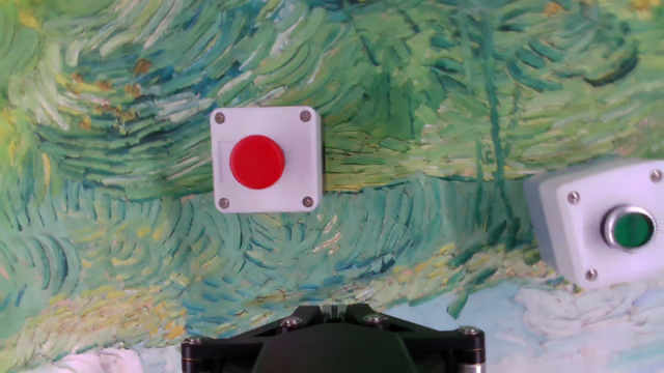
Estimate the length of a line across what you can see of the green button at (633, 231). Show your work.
True span ≈ 2.1 cm
Edges: (633, 213), (633, 248)
Apparent span = 248 - 213 = 35 px
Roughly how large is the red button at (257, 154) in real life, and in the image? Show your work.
True span ≈ 3.4 cm
Edges: (257, 135), (257, 189)
Apparent span = 189 - 135 = 54 px
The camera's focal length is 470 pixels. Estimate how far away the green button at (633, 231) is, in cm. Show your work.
Depth = focal length × true span / apparent span = 470 × 2.1 / 35 = 28.2 cm
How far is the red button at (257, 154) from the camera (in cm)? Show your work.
Depth = focal length × true span / apparent span = 470 × 3.4 / 54 = 29.6 cm
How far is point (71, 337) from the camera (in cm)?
42.0
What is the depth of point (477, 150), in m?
0.374
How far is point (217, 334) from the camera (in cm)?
40.7
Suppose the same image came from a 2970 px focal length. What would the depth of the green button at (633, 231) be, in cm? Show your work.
Depth = focal length × true span / apparent span = 2970 × 2.1 / 35 = 178.2 cm
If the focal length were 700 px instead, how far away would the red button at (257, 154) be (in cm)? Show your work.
Depth = focal length × true span / apparent span = 700 × 3.4 / 54 = 44.1 cm
